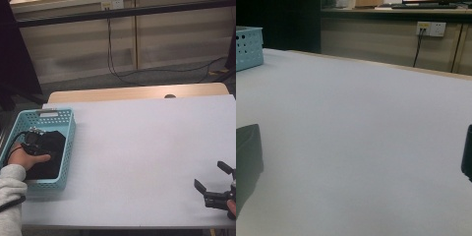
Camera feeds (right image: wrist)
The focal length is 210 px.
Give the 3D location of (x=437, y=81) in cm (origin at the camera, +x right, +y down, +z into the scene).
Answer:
(15.6, -6.9, 40.5)

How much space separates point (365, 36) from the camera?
5.193 ft

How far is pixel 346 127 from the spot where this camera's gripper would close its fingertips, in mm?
147

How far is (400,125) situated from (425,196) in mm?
107

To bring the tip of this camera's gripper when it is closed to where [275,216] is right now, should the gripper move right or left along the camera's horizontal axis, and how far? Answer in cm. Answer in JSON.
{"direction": "left", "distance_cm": 5.9}

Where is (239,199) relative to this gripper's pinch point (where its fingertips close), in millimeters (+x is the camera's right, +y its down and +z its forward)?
(-42, 21, -42)

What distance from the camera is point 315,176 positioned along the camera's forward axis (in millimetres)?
187

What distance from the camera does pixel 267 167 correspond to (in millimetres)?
196

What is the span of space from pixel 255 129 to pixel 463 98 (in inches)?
12.87

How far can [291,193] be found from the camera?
6.70 inches

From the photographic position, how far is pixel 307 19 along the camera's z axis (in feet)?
4.33

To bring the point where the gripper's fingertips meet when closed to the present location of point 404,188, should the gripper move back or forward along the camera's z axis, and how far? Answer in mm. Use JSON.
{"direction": "forward", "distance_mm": 65}

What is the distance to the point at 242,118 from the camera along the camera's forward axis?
0.27 m

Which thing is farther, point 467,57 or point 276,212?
point 467,57

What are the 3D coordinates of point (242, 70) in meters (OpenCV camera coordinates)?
(-0.252, -0.108, 0.468)

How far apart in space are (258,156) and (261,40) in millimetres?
481

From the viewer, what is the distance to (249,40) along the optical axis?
1.511 ft

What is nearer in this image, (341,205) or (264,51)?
(341,205)

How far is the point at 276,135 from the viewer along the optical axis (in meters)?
0.24

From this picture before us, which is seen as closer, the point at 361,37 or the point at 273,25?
the point at 273,25

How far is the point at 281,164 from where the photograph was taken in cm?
20.0

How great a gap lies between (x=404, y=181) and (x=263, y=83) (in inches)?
12.50

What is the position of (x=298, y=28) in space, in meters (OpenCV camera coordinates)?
(-0.345, -0.552, 1.303)

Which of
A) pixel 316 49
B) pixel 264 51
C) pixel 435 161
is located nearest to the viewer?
pixel 435 161

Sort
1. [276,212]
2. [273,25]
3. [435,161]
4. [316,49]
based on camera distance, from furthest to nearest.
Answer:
[316,49] > [273,25] > [435,161] > [276,212]

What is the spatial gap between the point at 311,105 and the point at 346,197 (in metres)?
0.17

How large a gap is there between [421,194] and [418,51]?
1.44m
